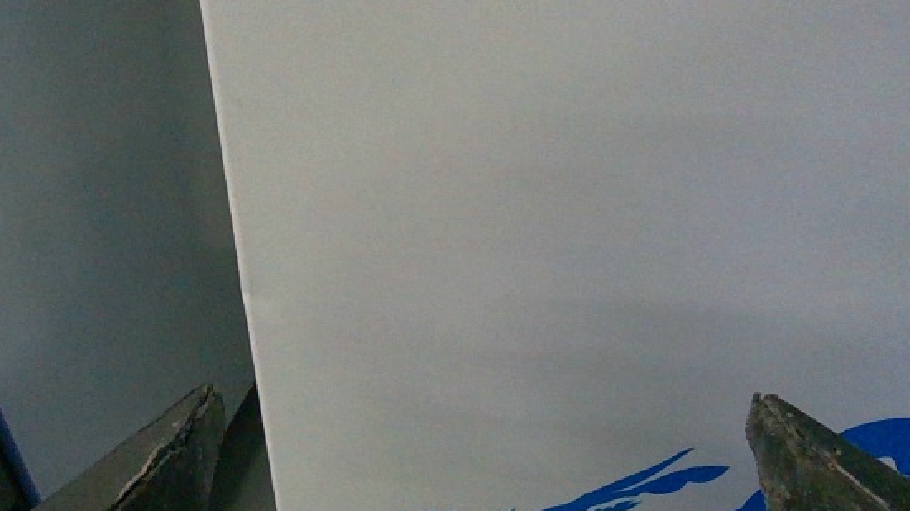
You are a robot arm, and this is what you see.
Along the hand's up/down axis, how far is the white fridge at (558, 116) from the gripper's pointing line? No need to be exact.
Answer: Shift 1 in up to line up.
